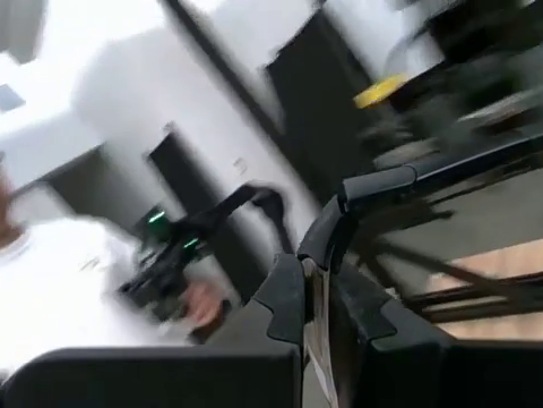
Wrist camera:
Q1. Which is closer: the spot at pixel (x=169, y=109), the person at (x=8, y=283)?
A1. the person at (x=8, y=283)

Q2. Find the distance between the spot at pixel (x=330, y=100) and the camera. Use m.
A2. 2.804 meters

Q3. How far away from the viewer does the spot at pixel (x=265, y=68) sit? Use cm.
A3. 320.3 centimeters

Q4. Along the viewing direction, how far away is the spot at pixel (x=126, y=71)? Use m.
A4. 2.801 meters

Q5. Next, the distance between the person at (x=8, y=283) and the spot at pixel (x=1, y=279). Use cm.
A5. 1.4 centimeters

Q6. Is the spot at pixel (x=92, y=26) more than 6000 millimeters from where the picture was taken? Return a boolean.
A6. false

